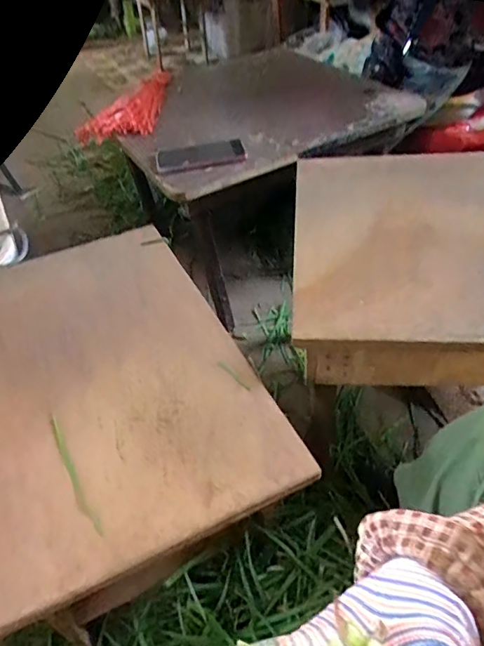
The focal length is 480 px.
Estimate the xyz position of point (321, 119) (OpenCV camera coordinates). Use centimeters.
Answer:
(19.2, -49.1, 116.2)

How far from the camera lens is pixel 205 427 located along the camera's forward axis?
1.773 ft

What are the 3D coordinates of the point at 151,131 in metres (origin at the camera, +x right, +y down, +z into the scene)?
(-0.190, -0.401, 1.007)

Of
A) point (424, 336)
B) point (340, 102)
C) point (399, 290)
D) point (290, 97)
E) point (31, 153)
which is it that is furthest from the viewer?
point (31, 153)

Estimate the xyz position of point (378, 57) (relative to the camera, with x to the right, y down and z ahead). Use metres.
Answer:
(0.307, -0.596, 1.081)

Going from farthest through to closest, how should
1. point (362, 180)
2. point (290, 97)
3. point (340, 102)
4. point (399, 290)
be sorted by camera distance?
point (290, 97) → point (340, 102) → point (362, 180) → point (399, 290)

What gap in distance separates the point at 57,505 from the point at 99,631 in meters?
0.286

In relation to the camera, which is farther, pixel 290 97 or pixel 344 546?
pixel 290 97

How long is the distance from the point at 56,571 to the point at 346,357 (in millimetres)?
379

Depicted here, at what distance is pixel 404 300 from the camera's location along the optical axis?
59.8cm

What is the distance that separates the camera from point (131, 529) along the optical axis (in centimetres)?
45.1

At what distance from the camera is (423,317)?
57.3 centimetres

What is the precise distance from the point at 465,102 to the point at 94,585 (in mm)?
1258

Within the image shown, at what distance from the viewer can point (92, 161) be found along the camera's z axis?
6.247 ft

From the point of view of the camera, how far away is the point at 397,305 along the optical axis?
59.5 cm

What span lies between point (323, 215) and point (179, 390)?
0.349 metres

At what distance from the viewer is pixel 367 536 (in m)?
0.267

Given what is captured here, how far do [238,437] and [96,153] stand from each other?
1712 mm

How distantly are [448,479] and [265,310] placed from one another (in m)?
0.754

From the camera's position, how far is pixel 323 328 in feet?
1.850

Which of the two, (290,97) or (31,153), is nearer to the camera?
(290,97)

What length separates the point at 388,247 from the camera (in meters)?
0.691
